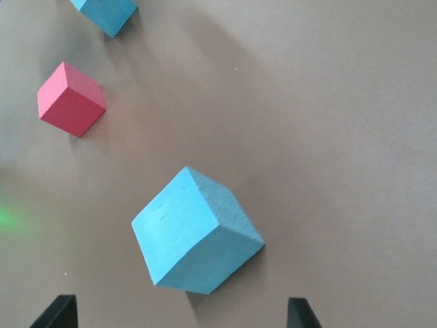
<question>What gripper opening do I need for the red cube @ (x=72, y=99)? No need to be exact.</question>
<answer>8 cm or so.</answer>
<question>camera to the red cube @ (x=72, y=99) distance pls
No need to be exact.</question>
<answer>Roughly 44 cm.</answer>
